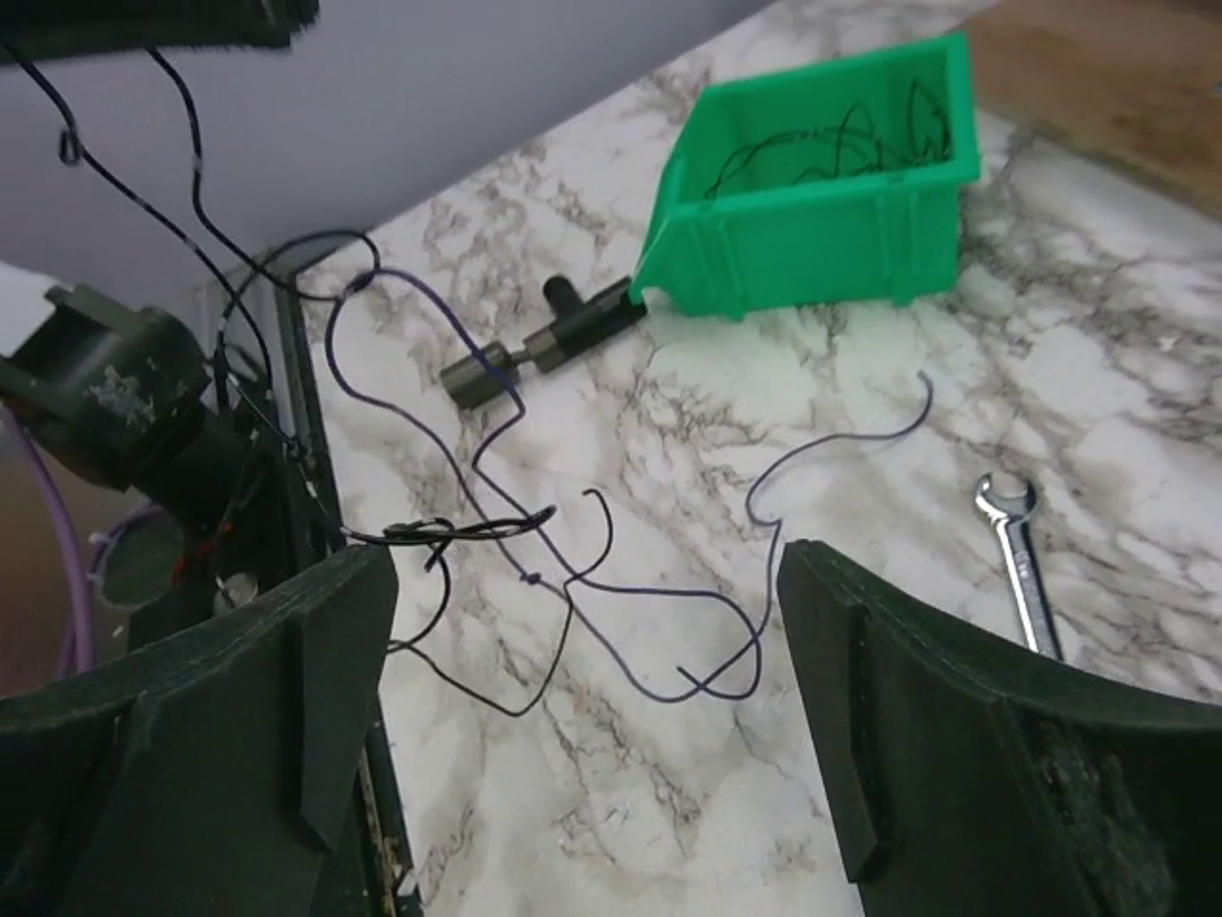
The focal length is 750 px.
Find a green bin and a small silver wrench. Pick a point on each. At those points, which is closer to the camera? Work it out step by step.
Green bin: at (808, 190), depth ~ 35.0 cm
Small silver wrench: at (1007, 514), depth ~ 30.9 cm
Compare the depths: 30.9 < 35.0
Closer: small silver wrench
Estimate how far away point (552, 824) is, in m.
0.30
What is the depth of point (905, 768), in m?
0.09
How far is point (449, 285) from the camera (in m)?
0.55
